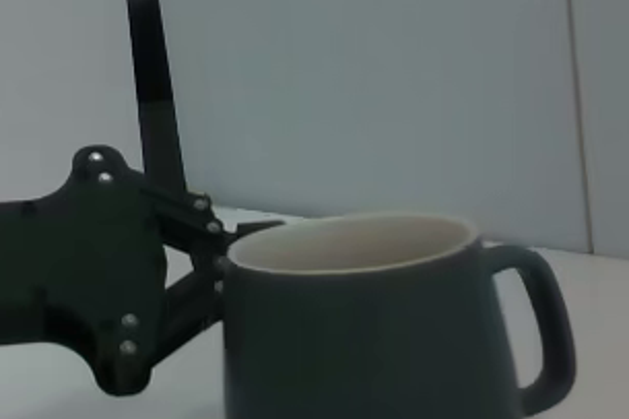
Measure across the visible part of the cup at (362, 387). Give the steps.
Real size: about 12.3 cm
Endpoints: (226, 392), (575, 380)
Apparent size = sqrt((575 - 226)^2 + (392 - 380)^2) = 349 px
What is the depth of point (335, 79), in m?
0.844
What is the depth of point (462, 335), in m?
0.376
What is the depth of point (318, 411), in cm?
37.3
